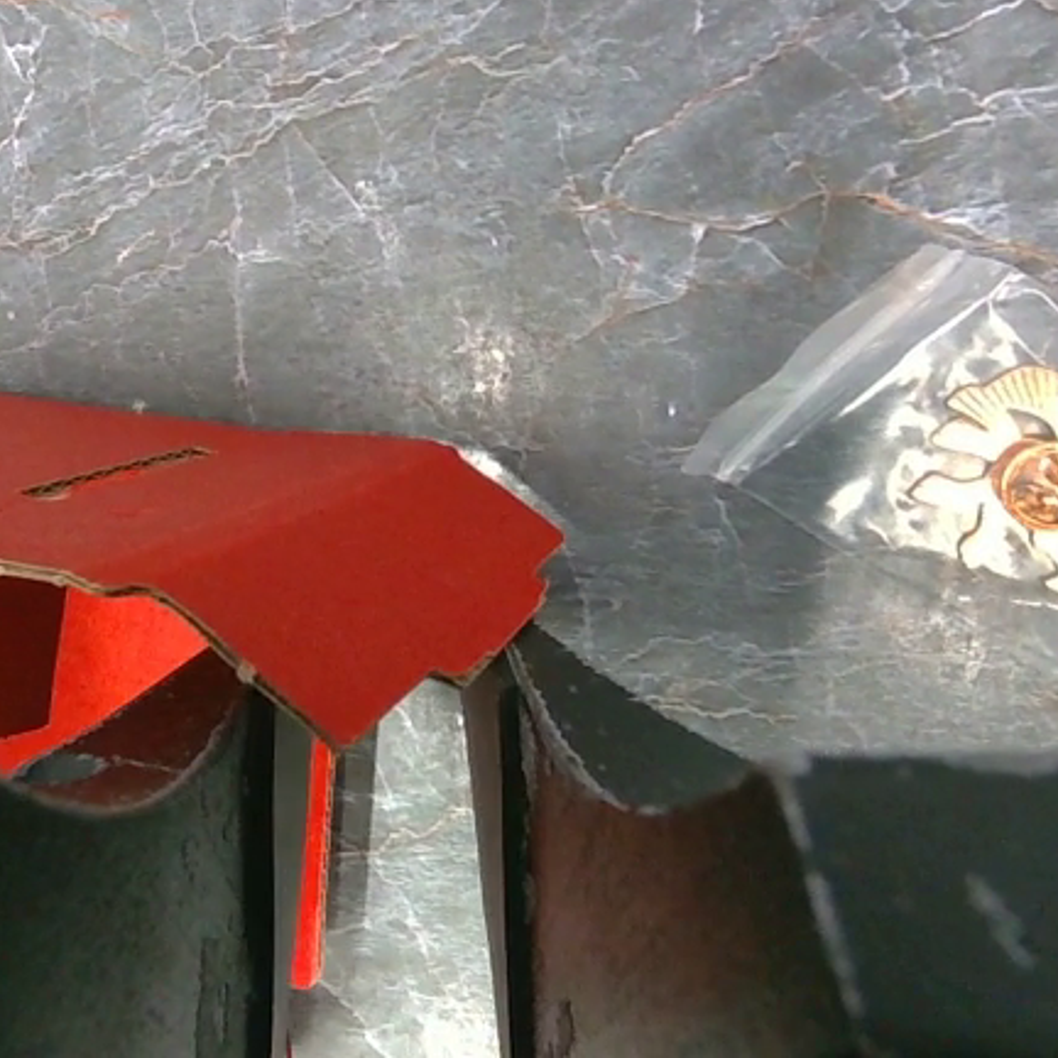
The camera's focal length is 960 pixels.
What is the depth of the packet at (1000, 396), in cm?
12.0
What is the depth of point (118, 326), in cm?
17.3
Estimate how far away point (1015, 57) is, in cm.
11.7
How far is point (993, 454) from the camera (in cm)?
12.3
